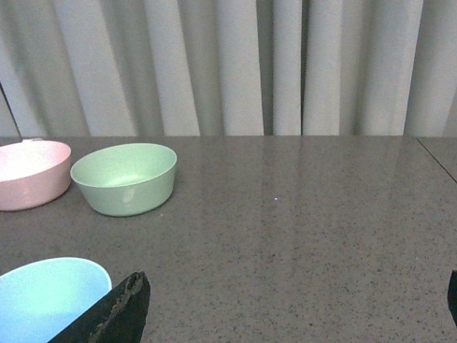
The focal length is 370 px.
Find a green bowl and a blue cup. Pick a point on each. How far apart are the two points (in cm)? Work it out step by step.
Green bowl: at (115, 178), depth ≈ 47.8 cm
Blue cup: at (20, 310), depth ≈ 22.4 cm
Offset across the image ≈ 10.1 cm
Depth offset = 47.8 − 22.4 = 25.4 cm
Total distance = √(offset across the image² + depth offset²) = √(10.1² + 25.4²) = 27.3 cm
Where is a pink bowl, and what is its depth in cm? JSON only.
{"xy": [20, 181], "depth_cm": 40.2}
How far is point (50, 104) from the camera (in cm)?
63.8
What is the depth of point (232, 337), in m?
0.27
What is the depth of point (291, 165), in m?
0.52
